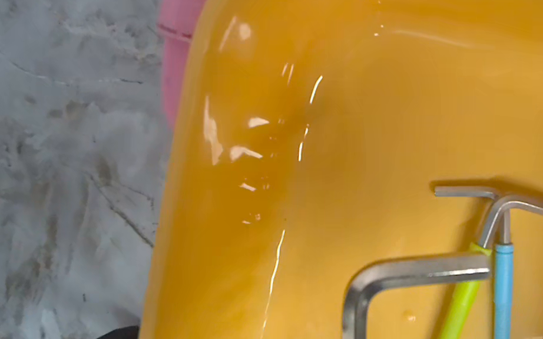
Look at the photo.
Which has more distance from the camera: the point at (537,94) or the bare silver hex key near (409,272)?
point at (537,94)
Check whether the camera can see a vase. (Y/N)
N.
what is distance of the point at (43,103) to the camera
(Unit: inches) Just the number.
9.7
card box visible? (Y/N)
N.
